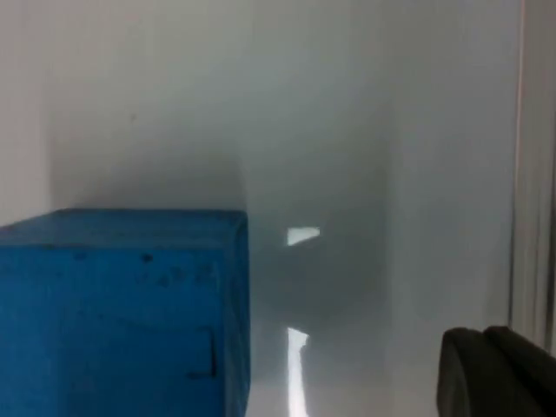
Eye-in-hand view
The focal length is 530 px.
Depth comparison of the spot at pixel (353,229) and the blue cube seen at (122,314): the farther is the spot at pixel (353,229).
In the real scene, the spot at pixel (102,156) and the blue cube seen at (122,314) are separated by 6.0 cm, point to point.
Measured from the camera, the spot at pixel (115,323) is 9.6 cm away.
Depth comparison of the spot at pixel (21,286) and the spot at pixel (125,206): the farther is the spot at pixel (125,206).
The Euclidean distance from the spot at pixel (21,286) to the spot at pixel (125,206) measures 5.0 cm.
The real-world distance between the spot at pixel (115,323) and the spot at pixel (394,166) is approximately 7.9 cm.
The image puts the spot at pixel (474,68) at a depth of 13.2 cm.
